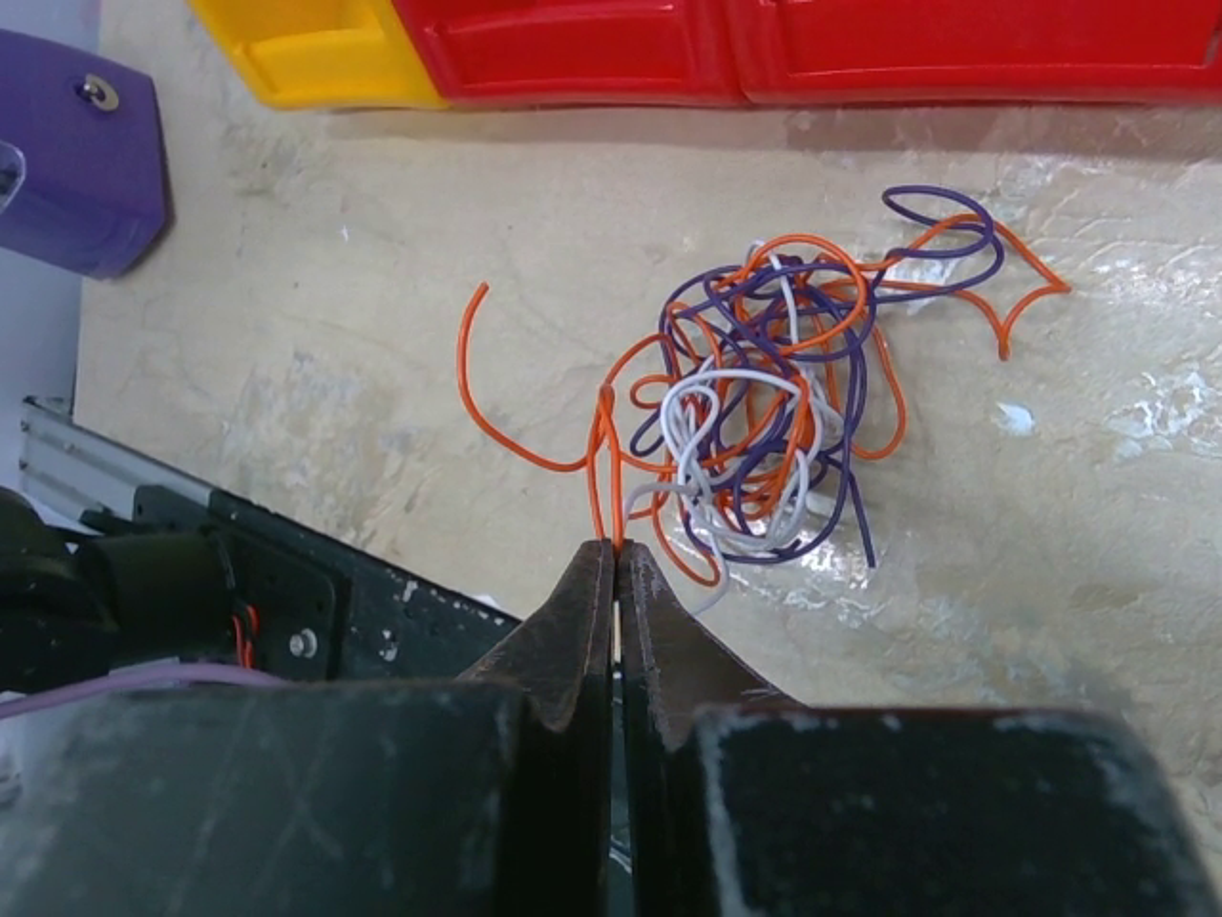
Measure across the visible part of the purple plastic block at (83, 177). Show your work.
Real span ≈ 12.3 cm
Endpoints: (83, 52), (83, 274)
Span in pixels = 274 − 52 = 222 px
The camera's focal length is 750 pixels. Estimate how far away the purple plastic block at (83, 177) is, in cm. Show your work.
Distance = focal length × real span / span in pixels = 750 × 12.3 / 222 = 41.6 cm
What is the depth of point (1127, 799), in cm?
3.0
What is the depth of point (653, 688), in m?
0.077
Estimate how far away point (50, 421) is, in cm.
53.6
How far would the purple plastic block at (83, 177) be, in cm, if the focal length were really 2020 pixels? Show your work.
Distance = focal length × real span / span in pixels = 2020 × 12.3 / 222 = 111.9 cm
